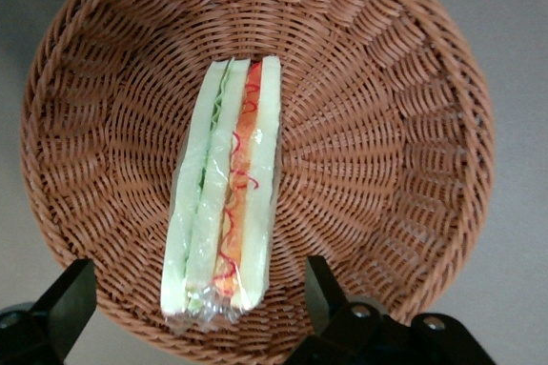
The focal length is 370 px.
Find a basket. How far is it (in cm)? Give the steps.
Pixel: (389, 118)
Endpoints: (32, 209), (476, 65)
Span in the image = sqrt((476 - 32)^2 + (209 - 65)^2) = 467 px
Physical span ≈ 28.9 cm
Depth = focal length * physical span / span in the image = 370 * 28.9 / 467 = 22.9 cm
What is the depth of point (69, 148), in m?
0.257
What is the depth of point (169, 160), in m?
0.274
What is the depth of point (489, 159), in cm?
21.3
